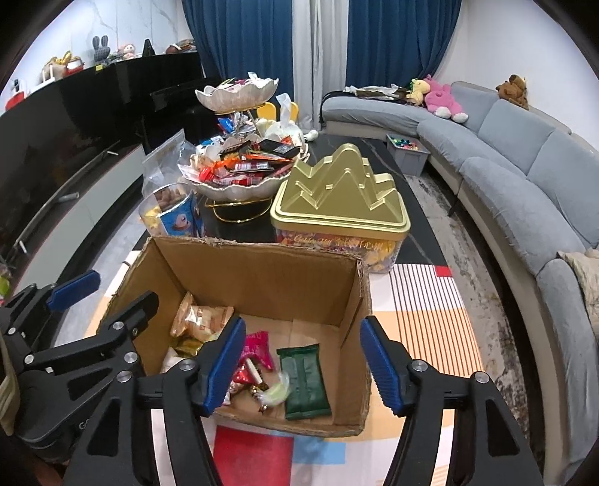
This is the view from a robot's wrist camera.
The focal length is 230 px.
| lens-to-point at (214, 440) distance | 0.202 meters |
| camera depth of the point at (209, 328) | 0.270 meters |
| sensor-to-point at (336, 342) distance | 0.291 meters |
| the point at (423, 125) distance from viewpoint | 1.303 meters |
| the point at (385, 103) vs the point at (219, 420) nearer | The point at (219, 420) |
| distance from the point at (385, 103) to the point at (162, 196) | 1.834 meters |
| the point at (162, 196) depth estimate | 0.340 meters |
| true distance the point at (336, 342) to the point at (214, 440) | 0.210 meters |
